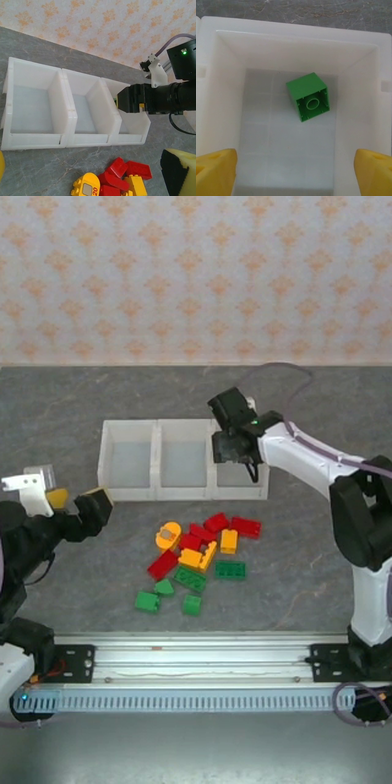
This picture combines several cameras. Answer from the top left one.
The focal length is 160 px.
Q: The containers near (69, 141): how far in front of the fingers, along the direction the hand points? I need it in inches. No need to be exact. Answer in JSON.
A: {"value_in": 7}
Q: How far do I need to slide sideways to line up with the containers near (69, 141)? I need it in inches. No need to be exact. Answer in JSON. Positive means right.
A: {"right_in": -1}
